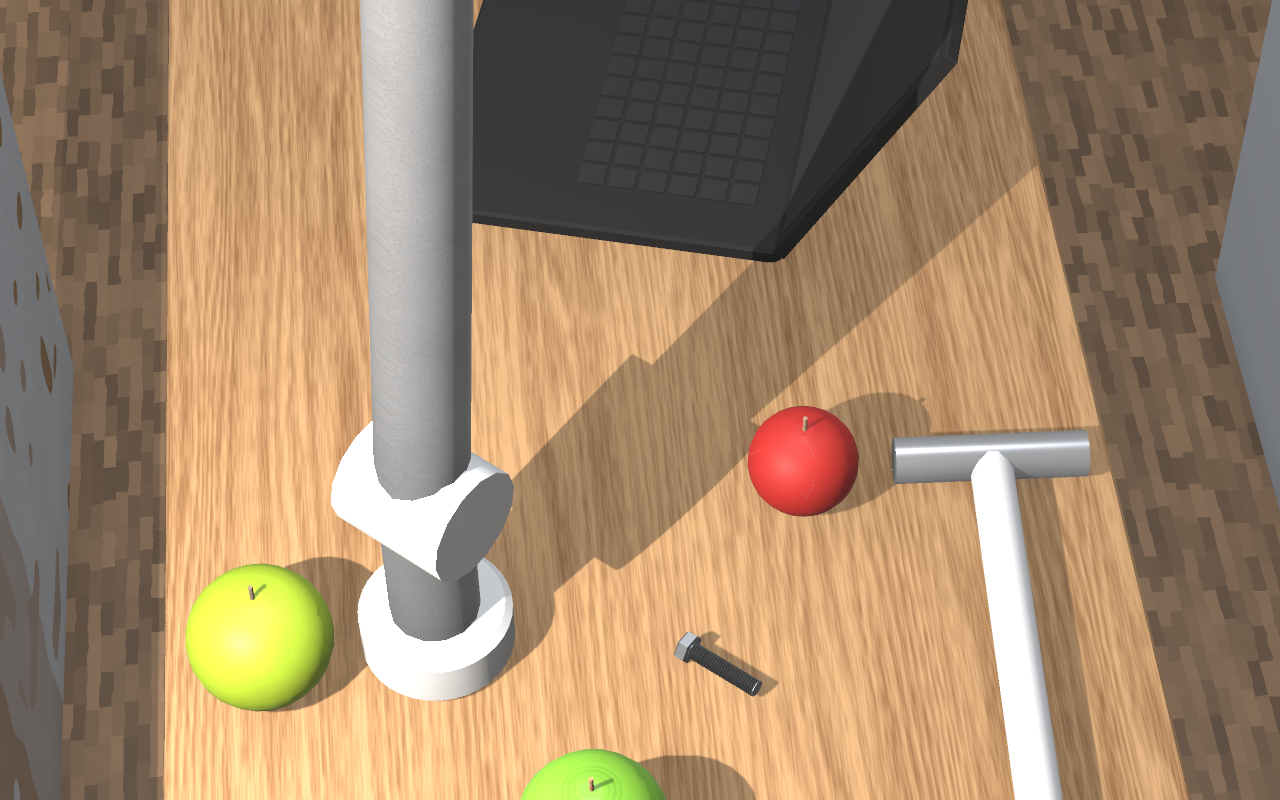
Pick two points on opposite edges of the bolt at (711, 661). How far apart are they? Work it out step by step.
Physical span ≈ 5.0 cm
Edge pixels: (679, 642), (758, 689)
Span in pixels = sqrt((758 - 679)^2 + (689 - 642)^2) = 92 px
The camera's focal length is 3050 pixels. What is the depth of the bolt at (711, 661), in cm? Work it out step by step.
Depth = focal length * physical span / span in pixels = 3050 * 5.0 / 92 = 165.8 cm
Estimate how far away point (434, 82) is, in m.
1.343
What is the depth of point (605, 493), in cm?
174.5
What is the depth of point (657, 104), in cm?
192.1
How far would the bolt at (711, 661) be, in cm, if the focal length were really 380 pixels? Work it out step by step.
Depth = focal length * physical span / span in pixels = 380 * 5.0 / 92 = 20.7 cm
